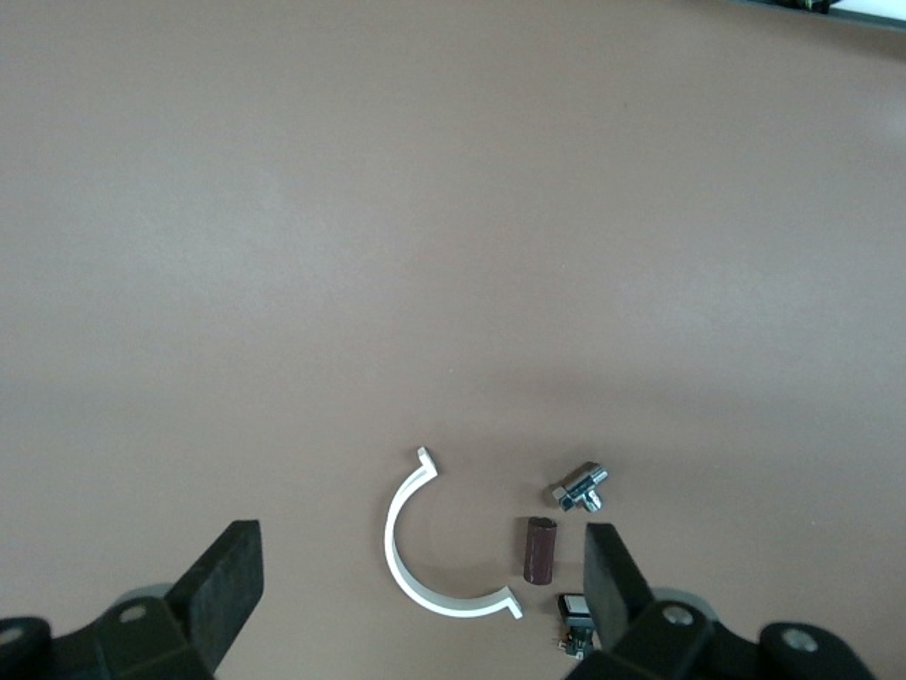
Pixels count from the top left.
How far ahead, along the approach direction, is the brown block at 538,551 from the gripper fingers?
37.2 cm

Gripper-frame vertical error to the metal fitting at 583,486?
Down: 11.3 cm

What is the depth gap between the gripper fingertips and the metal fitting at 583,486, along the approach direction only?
38.1 cm

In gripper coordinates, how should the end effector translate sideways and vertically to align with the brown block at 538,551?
Right: 9.1 cm, down: 17.8 cm

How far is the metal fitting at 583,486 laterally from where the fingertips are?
Right: 13.7 cm

